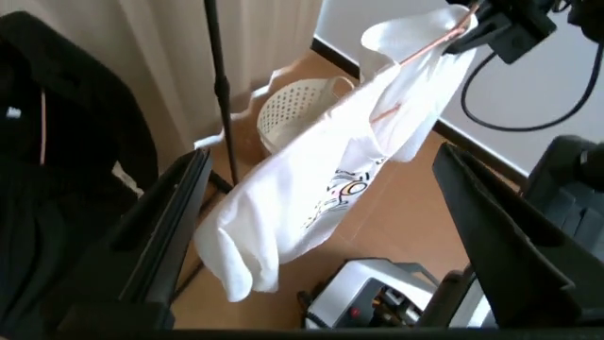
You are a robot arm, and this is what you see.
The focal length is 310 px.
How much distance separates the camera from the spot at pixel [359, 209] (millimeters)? About 1417 millimeters from the camera.
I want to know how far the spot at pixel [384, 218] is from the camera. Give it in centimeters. Approximately 141.1 centimeters.
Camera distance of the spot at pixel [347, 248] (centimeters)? Looks like 133.6 centimeters.
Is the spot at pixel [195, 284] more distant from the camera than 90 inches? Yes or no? No.
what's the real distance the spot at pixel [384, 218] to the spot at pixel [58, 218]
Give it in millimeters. I get 1262 millimeters.
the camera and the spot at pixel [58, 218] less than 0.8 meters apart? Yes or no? Yes.
